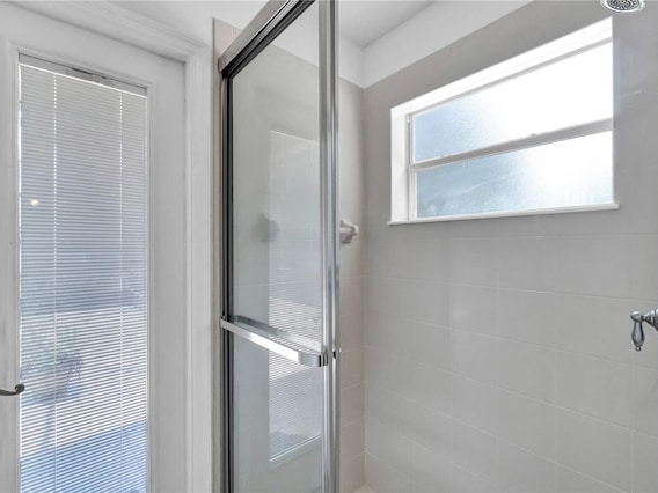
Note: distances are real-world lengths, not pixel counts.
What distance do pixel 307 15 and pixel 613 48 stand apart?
36.0 inches

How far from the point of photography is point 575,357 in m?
1.10

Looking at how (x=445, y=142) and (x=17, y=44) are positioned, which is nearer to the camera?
(x=17, y=44)

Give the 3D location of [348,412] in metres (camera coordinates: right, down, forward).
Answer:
(0.10, 0.85, 1.78)

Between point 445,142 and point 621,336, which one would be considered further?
point 445,142

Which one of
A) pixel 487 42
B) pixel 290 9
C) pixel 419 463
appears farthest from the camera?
pixel 419 463

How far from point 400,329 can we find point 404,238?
434mm

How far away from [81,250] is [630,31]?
1.69 meters

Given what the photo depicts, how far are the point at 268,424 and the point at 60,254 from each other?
761 mm

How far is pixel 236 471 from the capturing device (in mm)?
1168

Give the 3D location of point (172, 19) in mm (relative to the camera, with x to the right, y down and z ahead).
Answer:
(-494, -719, 1122)

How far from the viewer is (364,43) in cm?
181

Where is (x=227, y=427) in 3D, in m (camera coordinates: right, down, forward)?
(-0.34, 0.62, 1.20)

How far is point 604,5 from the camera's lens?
0.99 m

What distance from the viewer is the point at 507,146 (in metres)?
1.35

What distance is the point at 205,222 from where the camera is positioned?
1195 mm

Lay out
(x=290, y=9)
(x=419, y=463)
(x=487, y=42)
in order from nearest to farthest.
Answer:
(x=290, y=9), (x=487, y=42), (x=419, y=463)

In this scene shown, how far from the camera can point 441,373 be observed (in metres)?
1.49

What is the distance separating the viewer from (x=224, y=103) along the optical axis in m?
1.22

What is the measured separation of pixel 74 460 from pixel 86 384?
21 cm

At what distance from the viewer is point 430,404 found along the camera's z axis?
1542 millimetres

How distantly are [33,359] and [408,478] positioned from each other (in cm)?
156

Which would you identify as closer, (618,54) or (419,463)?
(618,54)
